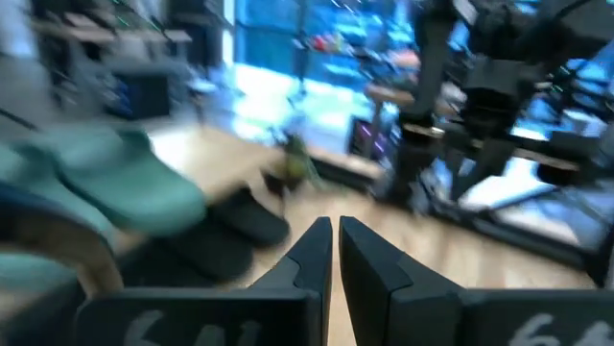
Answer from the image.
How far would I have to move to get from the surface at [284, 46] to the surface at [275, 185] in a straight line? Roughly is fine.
175 in

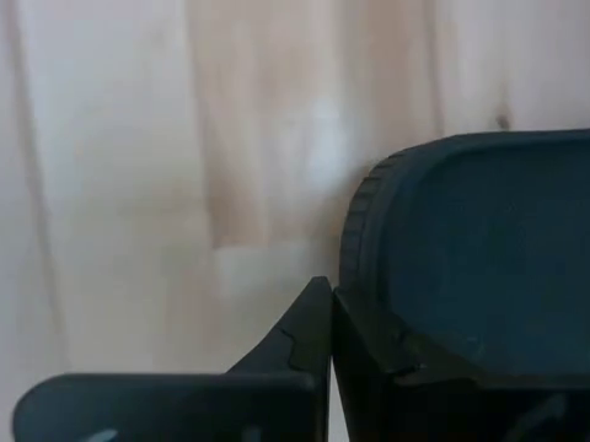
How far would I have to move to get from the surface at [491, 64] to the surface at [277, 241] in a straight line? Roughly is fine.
4 in

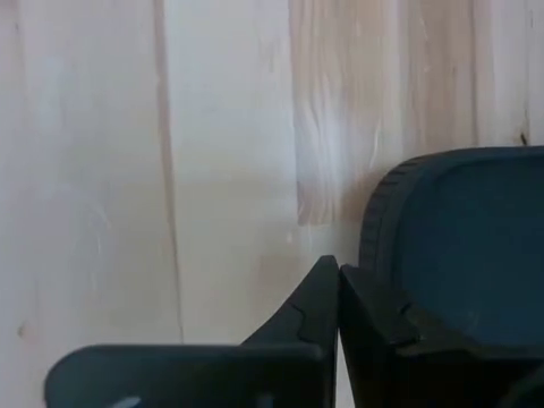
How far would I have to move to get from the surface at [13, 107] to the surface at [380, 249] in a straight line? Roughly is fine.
5 in

